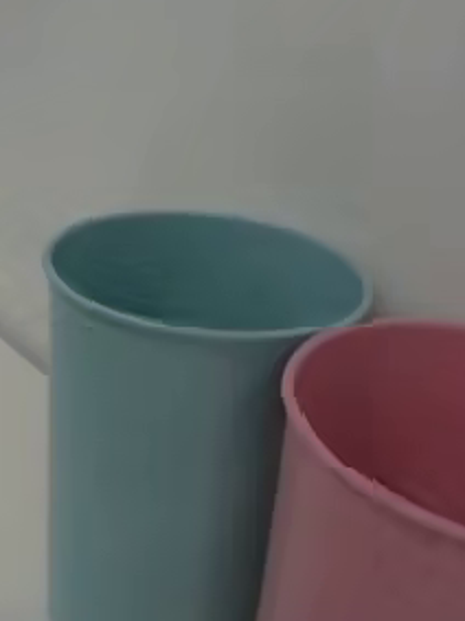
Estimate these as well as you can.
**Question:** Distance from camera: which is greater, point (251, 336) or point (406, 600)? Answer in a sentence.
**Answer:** From the camera's viewpoint, the farther of point (251, 336) and point (406, 600) is point (251, 336).

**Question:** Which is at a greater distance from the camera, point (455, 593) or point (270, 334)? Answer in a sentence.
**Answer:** Depth comparison of point (455, 593) and point (270, 334): the farther is point (270, 334).

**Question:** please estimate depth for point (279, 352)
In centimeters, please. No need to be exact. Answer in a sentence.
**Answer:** In camera coordinates, point (279, 352) has a depth of 37 cm.

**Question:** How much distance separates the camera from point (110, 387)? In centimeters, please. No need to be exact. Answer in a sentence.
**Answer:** Point (110, 387) is at a depth of 38 cm.

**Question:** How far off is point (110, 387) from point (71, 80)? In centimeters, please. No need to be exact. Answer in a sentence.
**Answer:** The distance of point (71, 80) from point (110, 387) is about 35 cm.

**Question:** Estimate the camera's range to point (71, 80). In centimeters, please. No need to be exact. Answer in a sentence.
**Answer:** Relative to the camera, point (71, 80) sits at a depth of 65 cm.

